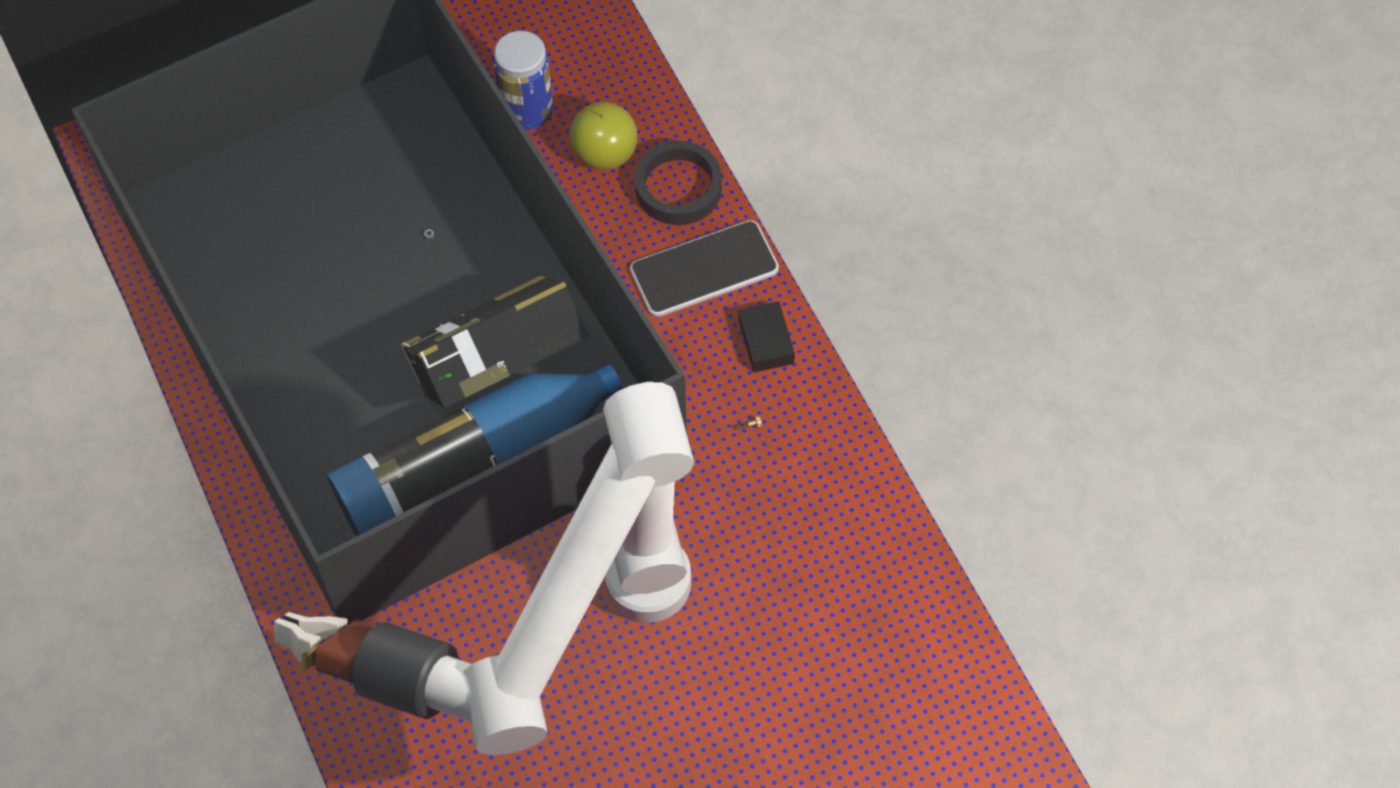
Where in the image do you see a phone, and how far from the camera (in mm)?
(703, 268), 2449 mm

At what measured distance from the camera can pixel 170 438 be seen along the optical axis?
3096 mm

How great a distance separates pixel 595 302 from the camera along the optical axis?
2.394 metres

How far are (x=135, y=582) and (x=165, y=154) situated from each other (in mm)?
741

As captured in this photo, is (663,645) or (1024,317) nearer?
(663,645)

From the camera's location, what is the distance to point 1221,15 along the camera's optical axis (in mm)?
3421

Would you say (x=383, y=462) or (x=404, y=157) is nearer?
(x=383, y=462)

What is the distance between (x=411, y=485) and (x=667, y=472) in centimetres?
36.8

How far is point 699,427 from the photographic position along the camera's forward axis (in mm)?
2367

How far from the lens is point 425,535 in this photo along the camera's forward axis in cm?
218.7

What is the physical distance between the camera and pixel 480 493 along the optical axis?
85.67 inches

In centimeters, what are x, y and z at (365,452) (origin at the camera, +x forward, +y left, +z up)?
(235.3, 35.1, -6.1)

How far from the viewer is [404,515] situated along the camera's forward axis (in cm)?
213.5

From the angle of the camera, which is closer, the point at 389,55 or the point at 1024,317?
the point at 389,55

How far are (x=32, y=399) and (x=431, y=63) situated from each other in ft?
2.983

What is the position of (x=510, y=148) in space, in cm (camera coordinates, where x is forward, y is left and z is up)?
(242.2, 20.5, 26.5)

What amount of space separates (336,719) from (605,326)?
1.662 ft

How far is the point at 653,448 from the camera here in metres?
1.951
